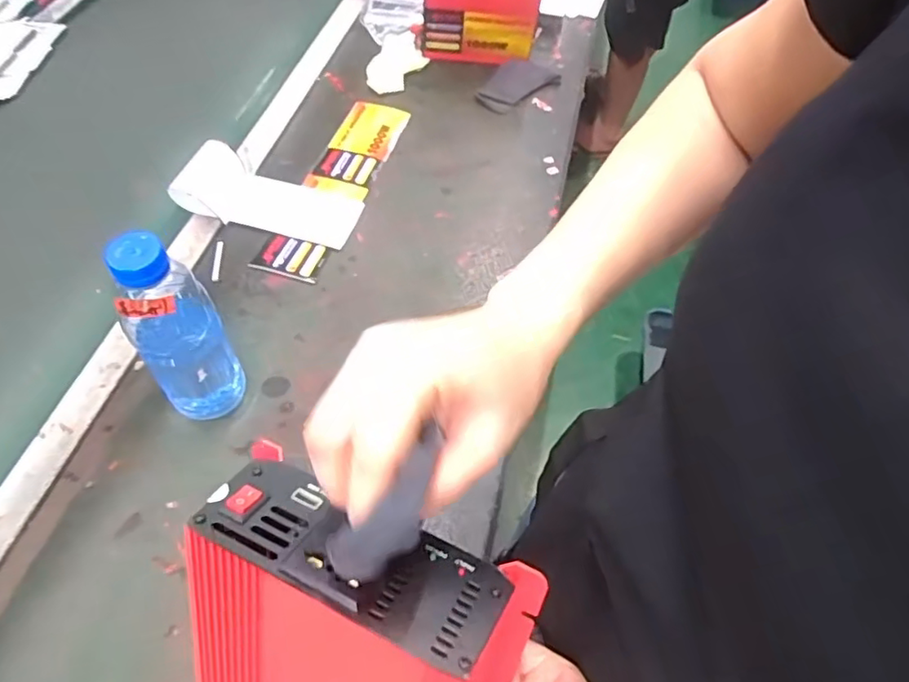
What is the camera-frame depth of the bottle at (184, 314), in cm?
52.1
